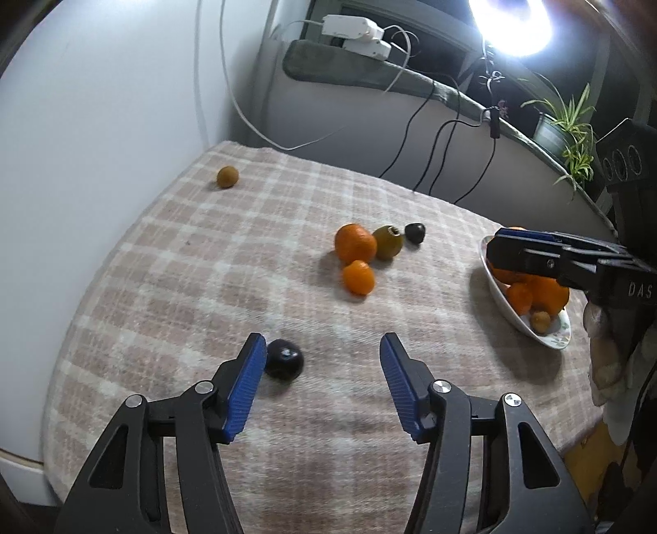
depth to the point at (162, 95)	0.164 m
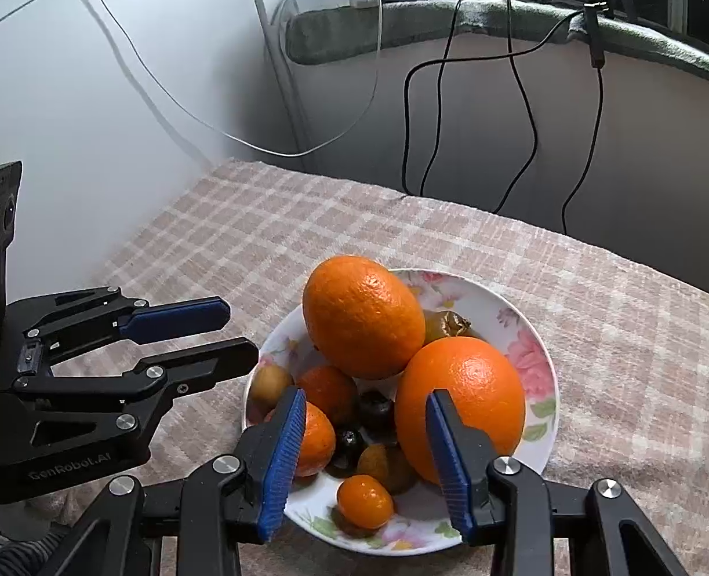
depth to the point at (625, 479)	0.143 m
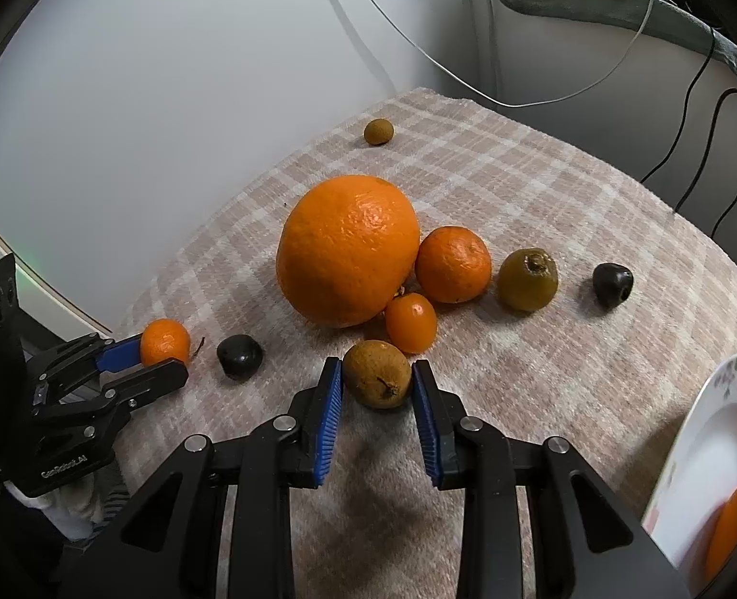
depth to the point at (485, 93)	0.361 m
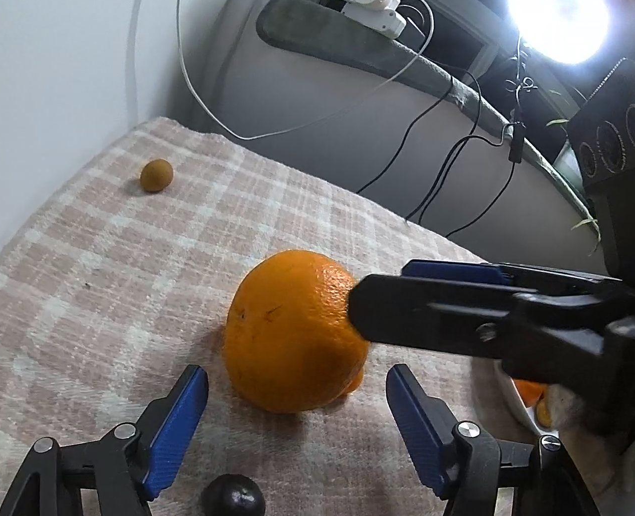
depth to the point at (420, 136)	0.436 m
